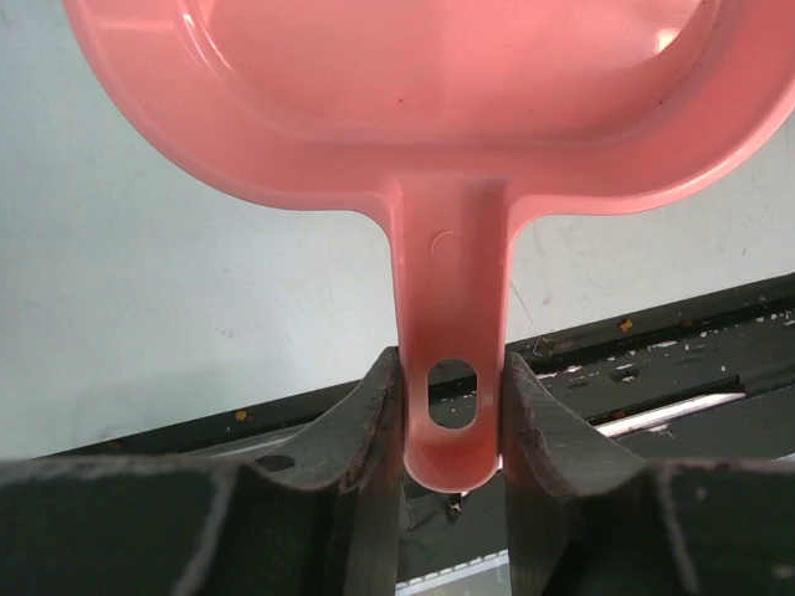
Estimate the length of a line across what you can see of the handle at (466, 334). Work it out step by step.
Actual size ~ 2.5 cm
Edge pixels: (399, 331), (503, 337)
Apparent size = sqrt((503 - 399)**2 + (337 - 331)**2) = 104 px
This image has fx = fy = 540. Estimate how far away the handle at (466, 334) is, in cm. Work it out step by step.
Distance from the camera = focal length * actual size / apparent size = 540 * 2.5 / 104 = 13.0 cm
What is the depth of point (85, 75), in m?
0.290
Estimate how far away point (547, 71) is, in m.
0.122
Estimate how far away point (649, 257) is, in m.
0.392
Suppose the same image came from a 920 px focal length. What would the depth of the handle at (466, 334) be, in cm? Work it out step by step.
Distance from the camera = focal length * actual size / apparent size = 920 * 2.5 / 104 = 22.1 cm
